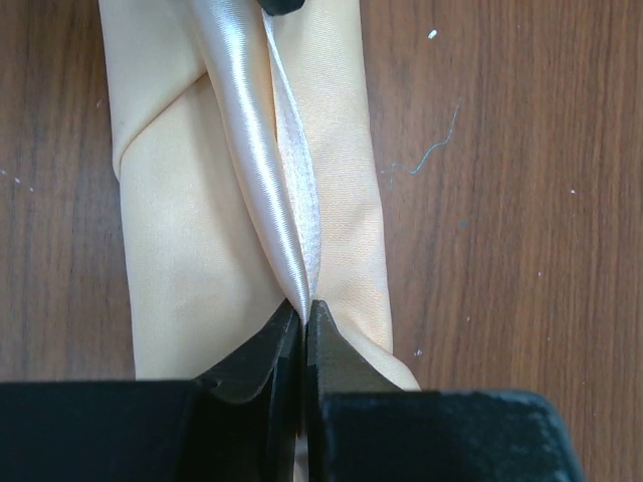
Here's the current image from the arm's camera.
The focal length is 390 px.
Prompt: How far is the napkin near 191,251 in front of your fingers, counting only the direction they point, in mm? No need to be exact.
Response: 11 mm

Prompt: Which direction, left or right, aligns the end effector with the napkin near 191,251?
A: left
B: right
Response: A

